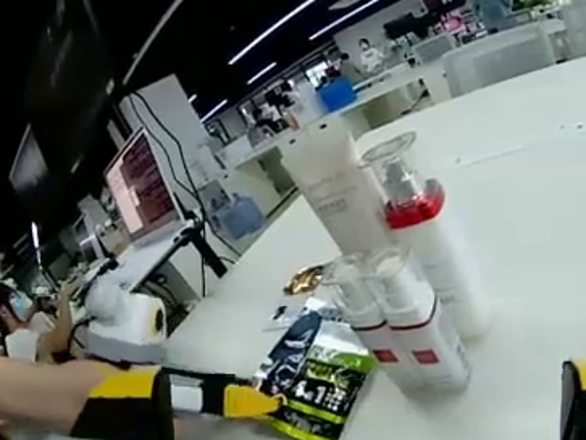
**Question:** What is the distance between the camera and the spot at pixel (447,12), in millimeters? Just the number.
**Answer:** 3551

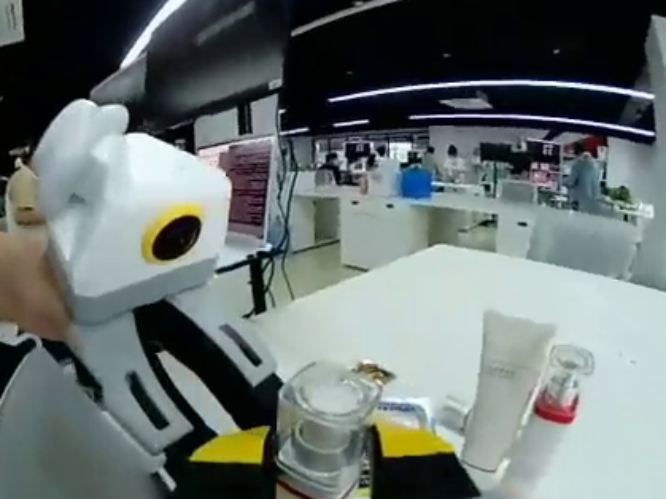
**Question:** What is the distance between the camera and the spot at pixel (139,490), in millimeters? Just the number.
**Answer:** 225

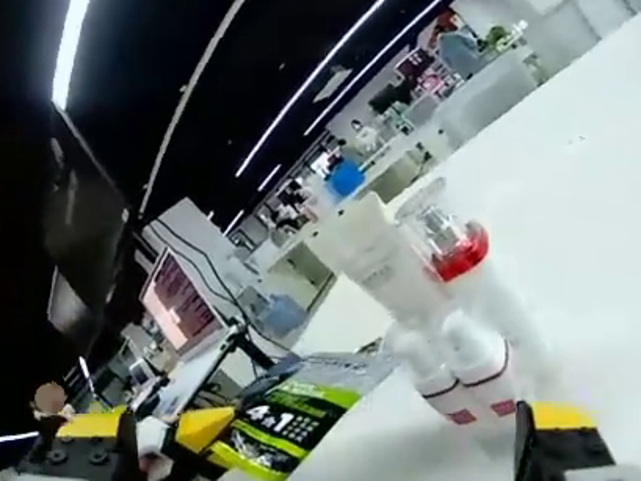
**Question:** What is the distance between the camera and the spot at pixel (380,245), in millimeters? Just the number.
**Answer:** 207

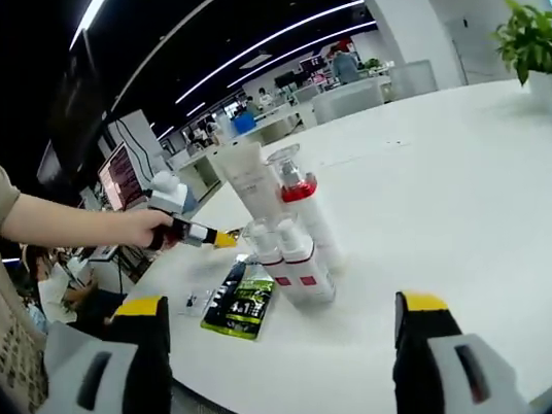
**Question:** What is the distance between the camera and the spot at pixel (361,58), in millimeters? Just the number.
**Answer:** 4187

